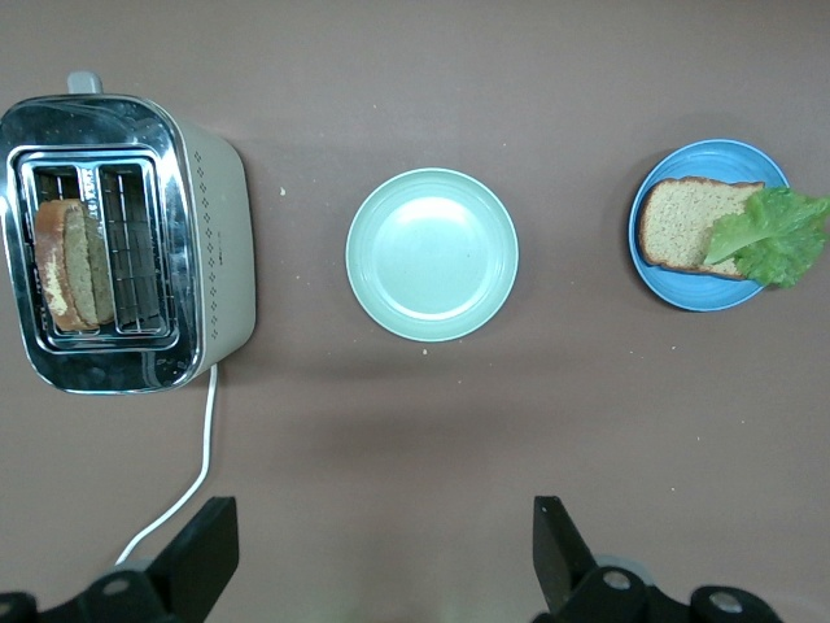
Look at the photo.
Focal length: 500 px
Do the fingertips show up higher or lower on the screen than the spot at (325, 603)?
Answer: In the shot, the fingertips appear higher than the spot at (325, 603).
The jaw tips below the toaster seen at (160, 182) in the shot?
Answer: Yes.
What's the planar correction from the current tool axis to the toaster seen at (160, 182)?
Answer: To line the gripper up with the toaster, it should move 20.0 centimetres left and 15.0 centimetres up.
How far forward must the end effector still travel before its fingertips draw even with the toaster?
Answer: The forward distance from the fingertips along the gripper's axis to the toaster is 25.3 centimetres.
